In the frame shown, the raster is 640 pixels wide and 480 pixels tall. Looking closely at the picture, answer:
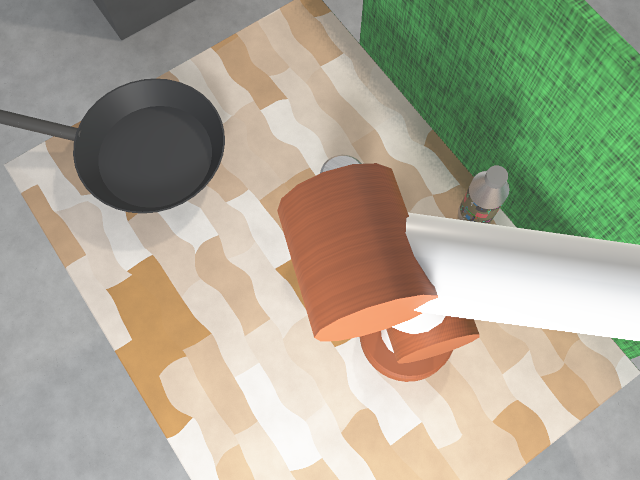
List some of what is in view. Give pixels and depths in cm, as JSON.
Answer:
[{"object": "bottle", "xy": [485, 196], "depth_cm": 95.5}]

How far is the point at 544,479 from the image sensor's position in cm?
169.2

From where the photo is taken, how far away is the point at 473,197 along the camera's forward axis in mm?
972

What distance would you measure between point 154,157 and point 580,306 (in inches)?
30.06

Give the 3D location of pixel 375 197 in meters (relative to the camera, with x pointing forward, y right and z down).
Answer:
(0.523, 0.043, -0.033)

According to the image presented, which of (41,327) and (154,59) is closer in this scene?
(41,327)

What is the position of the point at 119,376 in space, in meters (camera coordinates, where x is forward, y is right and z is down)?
(1.781, -0.535, 0.364)

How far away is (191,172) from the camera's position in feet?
3.560

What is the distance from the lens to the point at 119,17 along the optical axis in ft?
6.742

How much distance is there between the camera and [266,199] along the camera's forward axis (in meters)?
1.073

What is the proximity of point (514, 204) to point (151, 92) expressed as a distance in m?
0.710

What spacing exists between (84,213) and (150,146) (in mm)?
152

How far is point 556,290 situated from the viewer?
20.69 inches

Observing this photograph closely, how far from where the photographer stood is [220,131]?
1.071 meters

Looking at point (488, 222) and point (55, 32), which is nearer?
point (488, 222)

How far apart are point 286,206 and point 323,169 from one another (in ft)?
1.375

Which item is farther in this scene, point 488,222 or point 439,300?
point 488,222

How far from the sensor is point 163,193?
3.518ft
